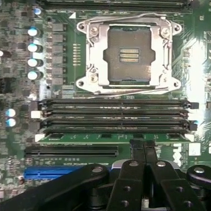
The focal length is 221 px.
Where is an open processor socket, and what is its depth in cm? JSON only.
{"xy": [128, 54], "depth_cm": 21.9}
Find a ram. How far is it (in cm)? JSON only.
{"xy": [112, 137], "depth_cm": 20.2}
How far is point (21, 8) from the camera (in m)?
0.216
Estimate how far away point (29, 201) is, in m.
0.076
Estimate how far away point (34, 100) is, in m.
0.219
